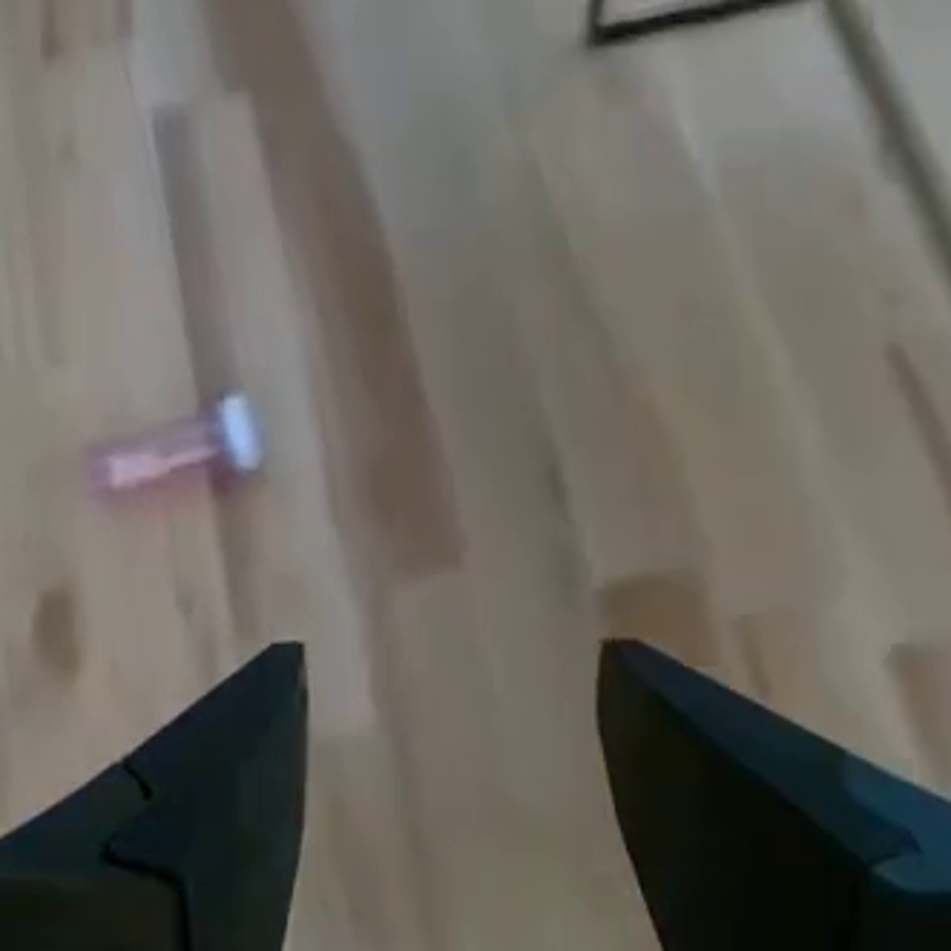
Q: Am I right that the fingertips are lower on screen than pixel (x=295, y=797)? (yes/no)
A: No
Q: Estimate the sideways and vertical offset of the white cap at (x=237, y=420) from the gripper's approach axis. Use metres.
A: 0.063 to the left and 0.030 down
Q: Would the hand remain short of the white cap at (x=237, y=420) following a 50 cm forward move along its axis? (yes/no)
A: No
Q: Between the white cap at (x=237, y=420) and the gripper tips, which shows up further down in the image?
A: The gripper tips
